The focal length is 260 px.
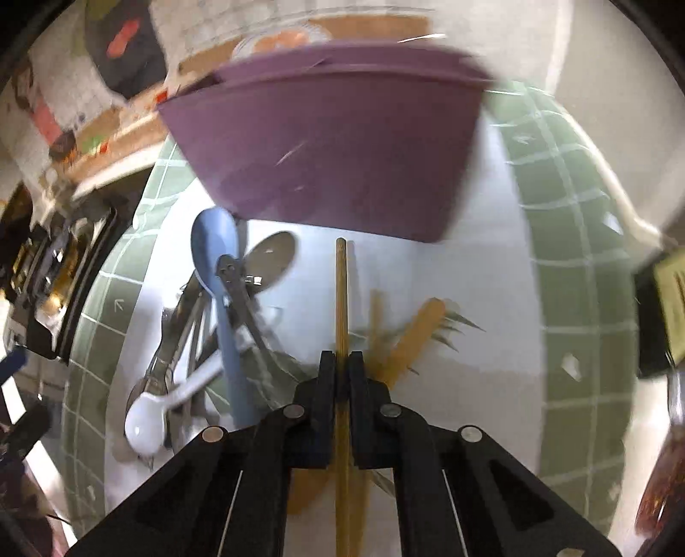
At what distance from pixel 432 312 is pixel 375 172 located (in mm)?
80

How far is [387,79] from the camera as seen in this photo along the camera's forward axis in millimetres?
78

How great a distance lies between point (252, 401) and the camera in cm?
12.9

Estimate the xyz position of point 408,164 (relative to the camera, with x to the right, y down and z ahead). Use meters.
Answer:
(0.033, -0.062, 0.115)

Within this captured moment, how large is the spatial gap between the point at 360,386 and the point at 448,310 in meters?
0.079

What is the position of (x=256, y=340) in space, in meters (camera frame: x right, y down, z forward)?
(-0.050, 0.029, 0.147)

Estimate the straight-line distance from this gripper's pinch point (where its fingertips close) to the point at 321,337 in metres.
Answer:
0.022

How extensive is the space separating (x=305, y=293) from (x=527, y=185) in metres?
0.194

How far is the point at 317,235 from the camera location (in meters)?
0.174

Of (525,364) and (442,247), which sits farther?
(442,247)

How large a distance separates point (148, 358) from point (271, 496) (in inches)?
6.60

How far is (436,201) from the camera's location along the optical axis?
0.437 ft

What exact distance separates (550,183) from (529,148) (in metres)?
0.042

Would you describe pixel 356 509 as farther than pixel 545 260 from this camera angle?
No

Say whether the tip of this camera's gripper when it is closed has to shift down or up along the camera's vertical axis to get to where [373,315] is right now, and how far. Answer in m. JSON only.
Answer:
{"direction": "up", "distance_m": 0.023}

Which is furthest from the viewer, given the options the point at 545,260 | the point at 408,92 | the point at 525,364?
the point at 545,260

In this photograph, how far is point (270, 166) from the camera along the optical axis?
13.6 centimetres

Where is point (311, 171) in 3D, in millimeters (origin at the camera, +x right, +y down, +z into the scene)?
(-17, -66, 135)

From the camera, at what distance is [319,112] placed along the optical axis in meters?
0.099

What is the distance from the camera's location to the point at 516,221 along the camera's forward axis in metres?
0.159

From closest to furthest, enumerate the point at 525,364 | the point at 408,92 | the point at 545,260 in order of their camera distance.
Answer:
the point at 408,92
the point at 525,364
the point at 545,260

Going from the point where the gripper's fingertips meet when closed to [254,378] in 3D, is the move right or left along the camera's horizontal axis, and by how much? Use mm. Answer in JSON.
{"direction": "left", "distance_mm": 50}

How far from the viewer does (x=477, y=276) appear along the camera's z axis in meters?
0.148

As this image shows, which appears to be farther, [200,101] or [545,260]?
[545,260]

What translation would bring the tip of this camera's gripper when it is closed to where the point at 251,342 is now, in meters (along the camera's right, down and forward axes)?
(-0.054, -0.006, 0.018)

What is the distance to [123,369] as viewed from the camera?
148mm

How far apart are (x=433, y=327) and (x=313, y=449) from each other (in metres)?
0.096
